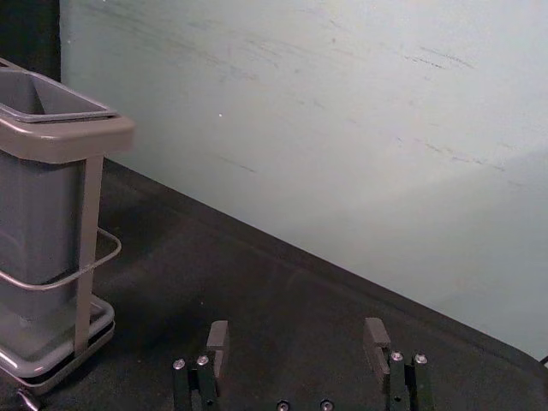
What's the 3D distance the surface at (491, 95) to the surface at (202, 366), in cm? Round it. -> 64 centimeters
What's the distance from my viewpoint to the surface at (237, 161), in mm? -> 746 millimeters
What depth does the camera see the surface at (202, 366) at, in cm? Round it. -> 12 centimeters
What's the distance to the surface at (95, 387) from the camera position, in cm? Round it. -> 21 centimeters
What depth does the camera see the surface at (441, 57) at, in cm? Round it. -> 56 centimeters
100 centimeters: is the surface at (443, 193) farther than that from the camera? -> no
